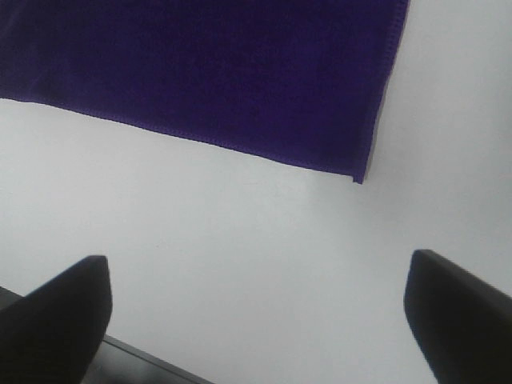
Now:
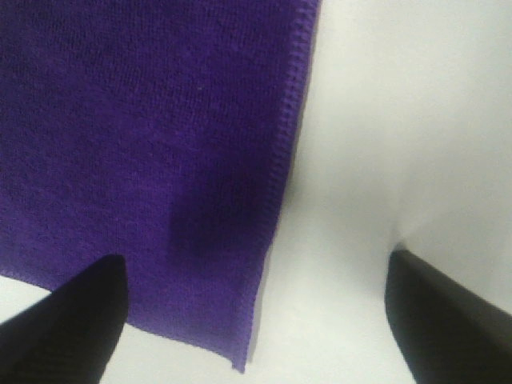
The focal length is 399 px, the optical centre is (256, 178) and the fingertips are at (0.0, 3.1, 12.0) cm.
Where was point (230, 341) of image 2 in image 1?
[353, 159]
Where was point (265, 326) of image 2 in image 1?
[379, 146]
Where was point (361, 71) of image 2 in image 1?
out of view
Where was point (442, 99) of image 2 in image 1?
out of view
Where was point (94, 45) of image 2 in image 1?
out of view
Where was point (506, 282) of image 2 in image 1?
out of view
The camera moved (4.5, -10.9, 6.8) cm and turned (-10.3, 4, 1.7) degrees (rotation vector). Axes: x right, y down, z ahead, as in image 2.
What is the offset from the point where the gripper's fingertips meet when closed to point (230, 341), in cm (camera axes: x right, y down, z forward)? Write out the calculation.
In image 1: (353, 159)
Lens distortion: small
Without the rotation = (353, 159) rotated by (10.3, -4, -1.7) degrees = (324, 84)
Disparity in y = 84 − 341 = -257 px
Pixels from centre = 84 − 178 = -94 px
Depth = (focal length × move down − pixels from centre × move ahead) ÷ disparity = (399 × (-10.9) − (-94) × 6.8) ÷ (-257) = (-4349.1 − (-639.2)) ÷ (-257) = -3709.9 ÷ (-257) = 14.4 cm
Right of the camera = (x − centre x) × depth ÷ focal length = (230 − 256) × 14.4 ÷ 399 = -0.9 cm
Down from the camera = (y − centre y) × depth ÷ focal length = (341 − 178) × 14.4 ÷ 399 = 5.9 cm
Offset = (right, down, depth) − fingertips = (-0.9, 5.9, 14.4) − (0.0, 3.1, 12.0) = (-0.9, 2.8, 2.4) cm
Between the fingers? no
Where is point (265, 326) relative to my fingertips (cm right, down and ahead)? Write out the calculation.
In image 1: (379, 146)
Lens distortion: small
Without the rotation = (379, 146) rotated by (10.3, -4, -1.7) degrees = (350, 70)
Disparity in y = 70 − 326 = -256 px
Pixels from centre = 70 − 178 = -108 px
Depth = (focal length × move down − pixels from centre × move ahead) ÷ disparity = (399 × (-10.9) − (-108) × 6.8) ÷ (-256) = (-4349.1 − (-734.4)) ÷ (-256) = -3614.7 ÷ (-256) = 14.1 cm
Right of the camera = (x − centre x) × depth ÷ focal length = (265 − 256) × 14.1 ÷ 399 = 0.3 cm
Down from the camera = (y − centre y) × depth ÷ focal length = (326 − 178) × 14.1 ÷ 399 = 5.2 cm
Offset = (right, down, depth) − fingertips = (0.3, 5.2, 14.1) − (0.0, 3.1, 12.0) = (0.3, 2.1, 2.1) cm
Between the fingers? no
